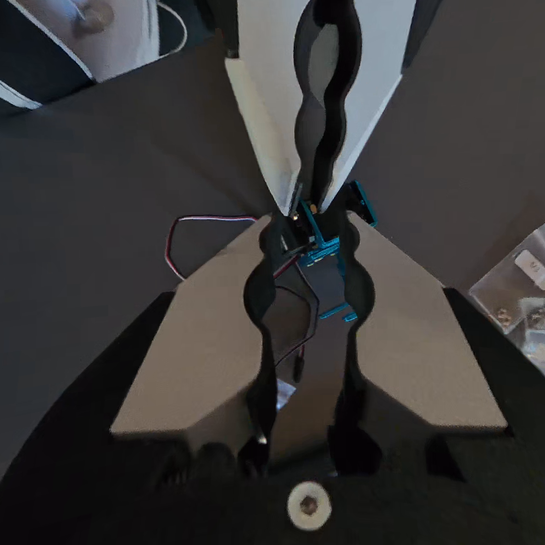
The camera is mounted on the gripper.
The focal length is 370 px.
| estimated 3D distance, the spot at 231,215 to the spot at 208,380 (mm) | 151 |
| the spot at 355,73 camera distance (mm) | 124 |
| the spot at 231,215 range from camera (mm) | 216 |
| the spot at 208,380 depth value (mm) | 75 |
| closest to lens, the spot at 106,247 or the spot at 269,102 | spot at 269,102 |
